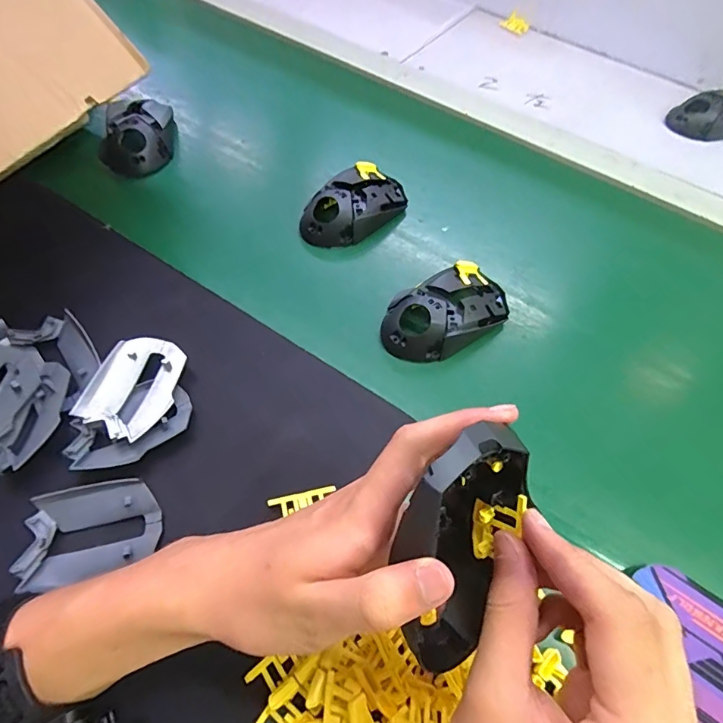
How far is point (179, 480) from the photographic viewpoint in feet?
1.041

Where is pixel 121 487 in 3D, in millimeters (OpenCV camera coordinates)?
(-158, 83, 308)

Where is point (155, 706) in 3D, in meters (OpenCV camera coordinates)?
(-0.110, 0.185, 0.251)

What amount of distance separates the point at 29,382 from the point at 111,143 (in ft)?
1.010

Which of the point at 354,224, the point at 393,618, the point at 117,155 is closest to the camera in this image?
the point at 393,618

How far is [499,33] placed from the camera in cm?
71.5

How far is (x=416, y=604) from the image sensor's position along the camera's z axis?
0.549 ft

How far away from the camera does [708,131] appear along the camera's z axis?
59.1cm

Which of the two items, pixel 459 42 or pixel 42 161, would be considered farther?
pixel 459 42

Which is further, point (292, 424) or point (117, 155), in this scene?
point (117, 155)

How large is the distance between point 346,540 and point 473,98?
2.009ft

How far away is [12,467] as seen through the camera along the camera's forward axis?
30.3 cm

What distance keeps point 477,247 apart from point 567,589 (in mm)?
365

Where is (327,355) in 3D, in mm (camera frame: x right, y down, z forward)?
(-30, -6, 416)

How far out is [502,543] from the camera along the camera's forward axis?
0.663ft

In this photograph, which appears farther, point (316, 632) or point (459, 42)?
point (459, 42)

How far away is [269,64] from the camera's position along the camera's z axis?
0.633 metres

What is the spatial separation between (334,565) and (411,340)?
0.221 metres

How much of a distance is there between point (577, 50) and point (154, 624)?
0.880 m

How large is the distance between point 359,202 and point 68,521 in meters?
0.349

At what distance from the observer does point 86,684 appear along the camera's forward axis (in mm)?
216

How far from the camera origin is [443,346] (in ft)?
1.251

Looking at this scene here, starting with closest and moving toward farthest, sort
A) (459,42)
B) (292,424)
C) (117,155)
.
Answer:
1. (292,424)
2. (117,155)
3. (459,42)
